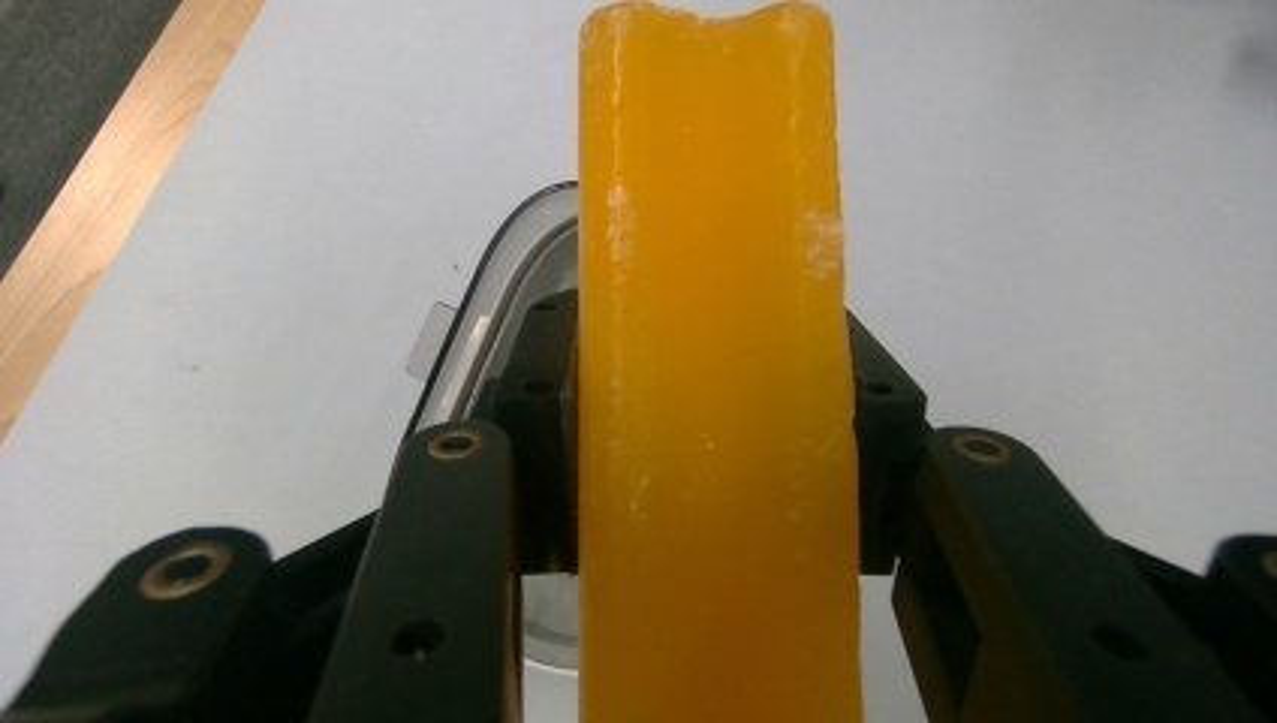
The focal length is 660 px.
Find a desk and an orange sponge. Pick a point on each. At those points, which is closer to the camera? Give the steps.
Desk: at (121, 182), depth ~ 28.2 cm
Orange sponge: at (712, 393), depth ~ 7.8 cm
Compare the depths: 7.8 < 28.2
Answer: orange sponge
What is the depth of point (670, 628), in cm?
7.5
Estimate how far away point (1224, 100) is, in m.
0.24
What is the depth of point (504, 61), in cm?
26.6
